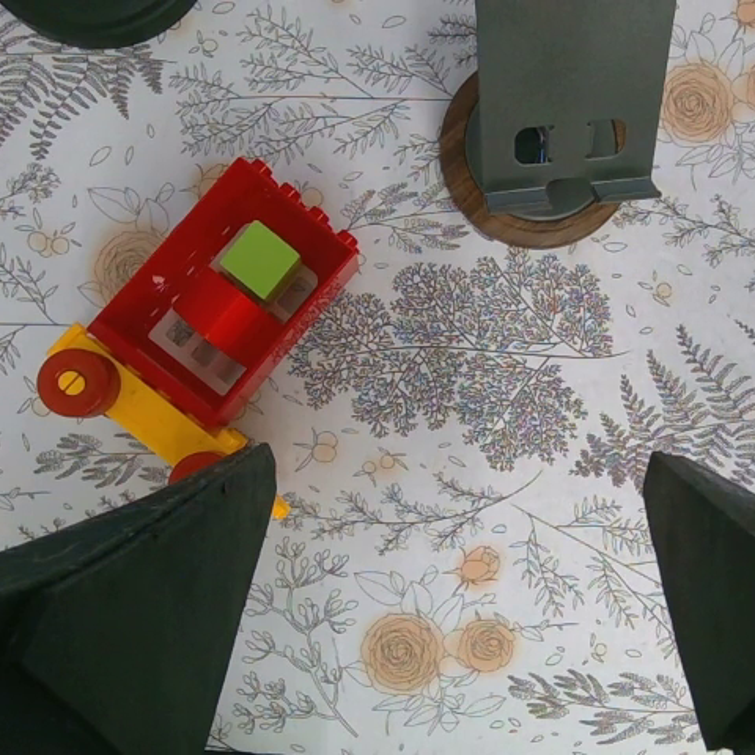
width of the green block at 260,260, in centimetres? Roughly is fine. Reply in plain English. The real width of the green block at 260,260 is roughly 3 centimetres.
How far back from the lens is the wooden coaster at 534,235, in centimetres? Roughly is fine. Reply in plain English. In camera coordinates, the wooden coaster at 534,235 has a depth of 32 centimetres.
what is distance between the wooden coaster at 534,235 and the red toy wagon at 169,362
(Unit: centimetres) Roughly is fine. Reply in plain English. The red toy wagon at 169,362 lies at a distance from the wooden coaster at 534,235 of about 18 centimetres.
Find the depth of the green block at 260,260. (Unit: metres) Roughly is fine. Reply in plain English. The camera is separated from the green block at 260,260 by 0.29 metres.
